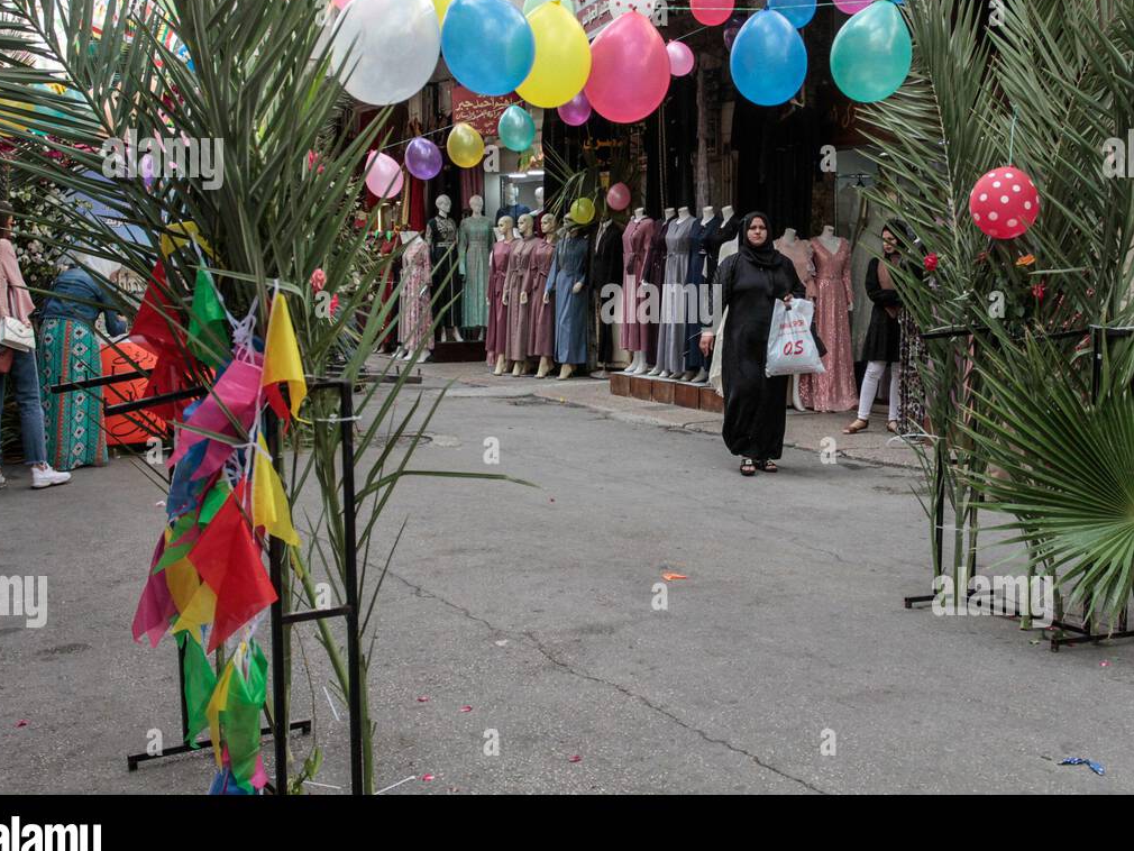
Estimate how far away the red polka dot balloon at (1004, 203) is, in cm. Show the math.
Edges: (1004, 166), (1004, 240)
Real size ≈ 28.8 cm
Apparent size = 240 - 166 = 74 px
Focal length ≈ 1360 px
Depth = focal length * real size / apparent size = 1360 * 28.8 / 74 = 529.3 cm
